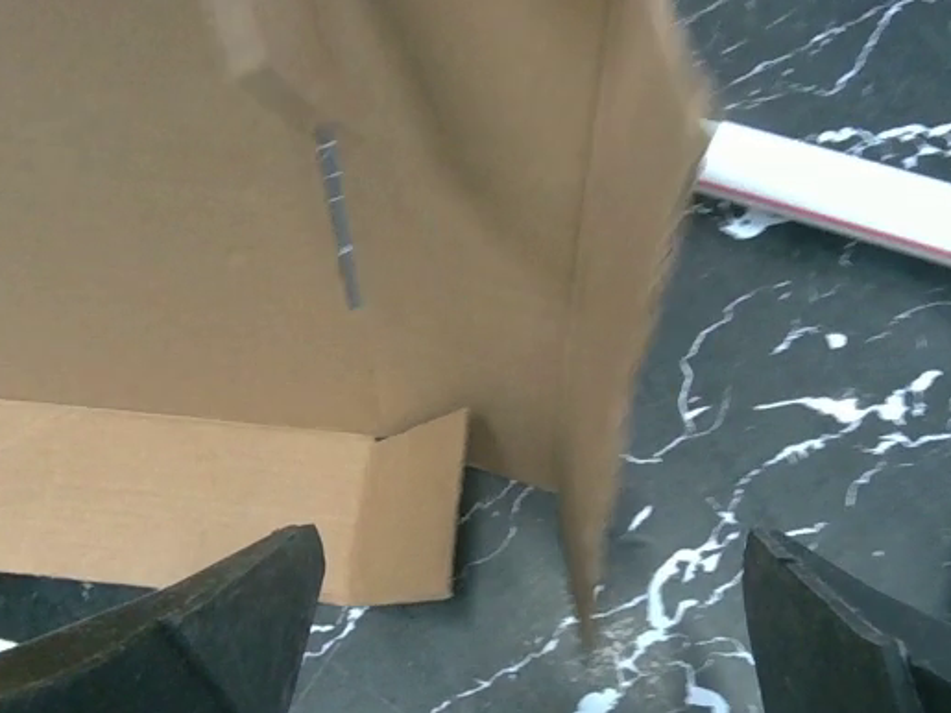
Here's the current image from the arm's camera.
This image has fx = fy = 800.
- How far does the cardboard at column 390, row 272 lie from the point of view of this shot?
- 20.3 cm
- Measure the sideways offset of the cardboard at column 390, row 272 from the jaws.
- left by 3.6 cm
